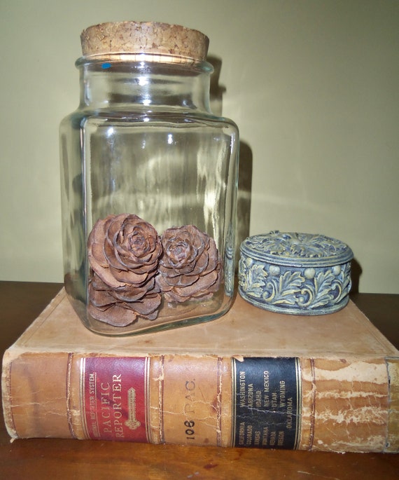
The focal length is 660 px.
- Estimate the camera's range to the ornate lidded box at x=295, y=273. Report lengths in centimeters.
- 46.9 cm
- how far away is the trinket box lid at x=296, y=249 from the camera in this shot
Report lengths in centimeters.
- 48.4 cm
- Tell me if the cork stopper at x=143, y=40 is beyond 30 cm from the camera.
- yes
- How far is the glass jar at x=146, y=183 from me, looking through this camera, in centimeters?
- 48.5 cm
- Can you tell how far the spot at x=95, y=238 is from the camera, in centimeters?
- 44.6 cm
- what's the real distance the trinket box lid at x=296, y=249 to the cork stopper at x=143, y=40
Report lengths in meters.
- 0.182 m
